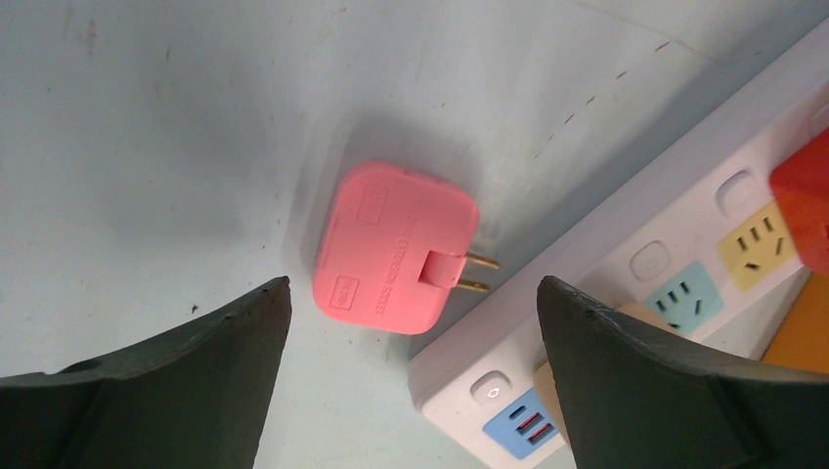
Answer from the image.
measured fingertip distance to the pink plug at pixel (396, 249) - 19 millimeters
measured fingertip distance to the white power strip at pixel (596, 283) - 76 millimeters
